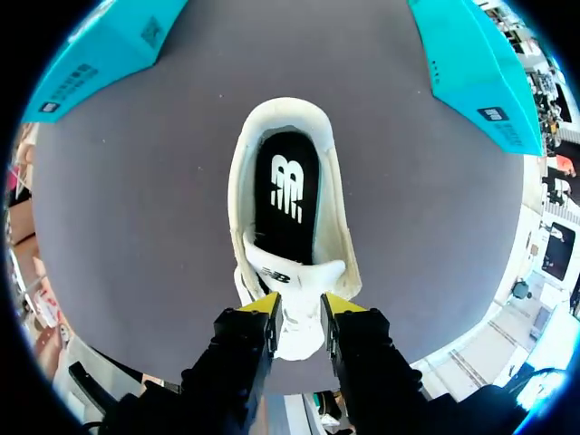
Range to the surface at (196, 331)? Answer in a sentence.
I'd estimate 233 millimeters.
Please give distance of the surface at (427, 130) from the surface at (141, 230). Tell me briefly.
Straight line: 419 millimeters.
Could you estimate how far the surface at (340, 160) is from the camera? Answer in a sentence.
I'd say 206 millimeters.
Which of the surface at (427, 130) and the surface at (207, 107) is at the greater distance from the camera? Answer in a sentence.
The surface at (427, 130) is the more distant one.
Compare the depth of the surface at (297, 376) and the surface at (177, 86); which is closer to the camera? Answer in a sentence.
The surface at (177, 86) is nearer.
